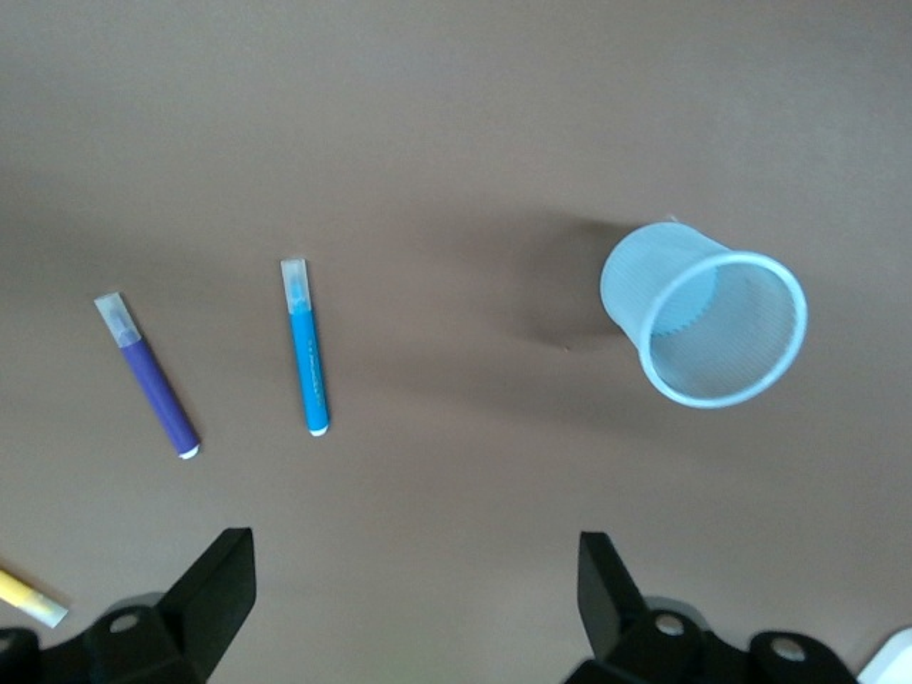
The blue marker at (292, 267) is at a depth of 36.8 cm.
From one end to the other, the pale blue cup at (714, 314) is roughly 12.1 cm.
The pale blue cup at (714, 314) has a width of 8.5 cm.
Going straight from the blue marker at (292, 267) to the pale blue cup at (714, 314) covers 28.7 cm.
